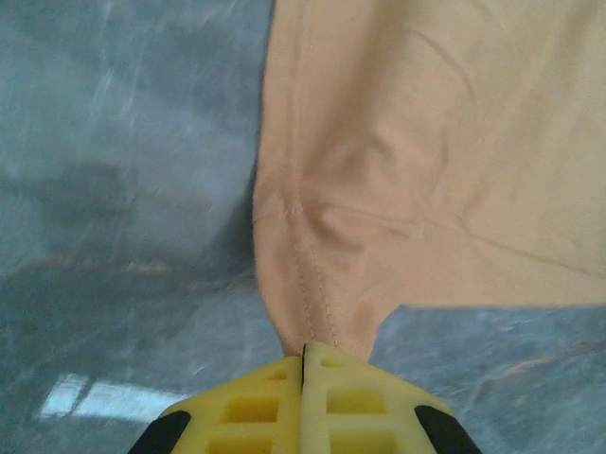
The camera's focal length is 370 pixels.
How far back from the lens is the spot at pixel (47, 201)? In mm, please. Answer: 114 mm
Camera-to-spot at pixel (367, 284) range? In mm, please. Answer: 175 mm
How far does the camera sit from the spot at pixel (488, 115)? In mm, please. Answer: 207 mm
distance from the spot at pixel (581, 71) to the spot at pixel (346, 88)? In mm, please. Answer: 192 mm
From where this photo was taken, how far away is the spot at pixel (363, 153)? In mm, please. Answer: 164 mm
